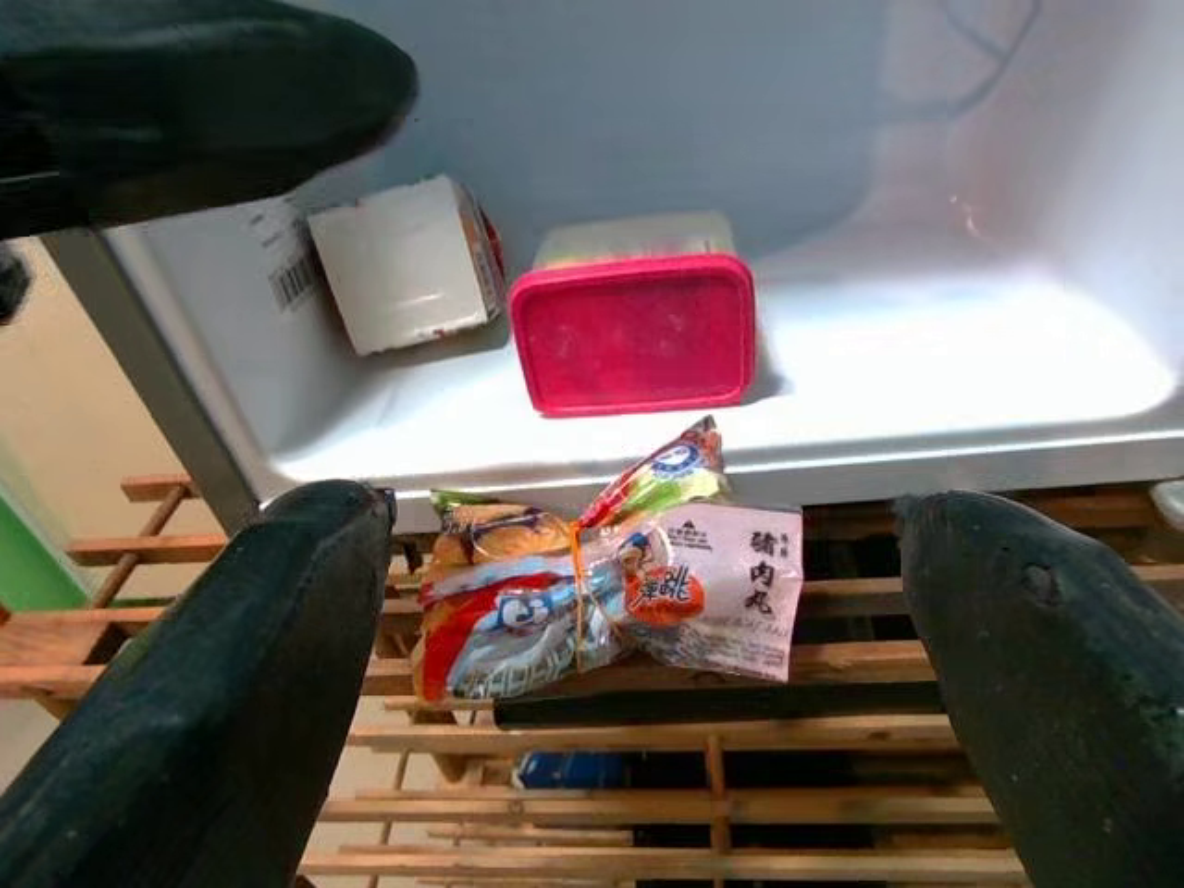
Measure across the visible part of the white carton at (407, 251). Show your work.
Real size ≈ 7.0 cm
Opposite edges: (387, 188), (437, 339)
Apparent size = √((437 − 387)² + (339 − 188)²) = 159 px
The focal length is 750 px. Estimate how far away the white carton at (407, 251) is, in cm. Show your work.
Distance from the camera = focal length × real size ÷ apparent size = 750 × 7.0 ÷ 159 = 33.0 cm
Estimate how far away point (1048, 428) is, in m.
0.267
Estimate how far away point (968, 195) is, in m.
0.382
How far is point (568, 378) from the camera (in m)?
0.300
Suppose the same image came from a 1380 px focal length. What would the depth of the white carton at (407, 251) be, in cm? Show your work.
Distance from the camera = focal length × real size ÷ apparent size = 1380 × 7.0 ÷ 159 = 60.8 cm
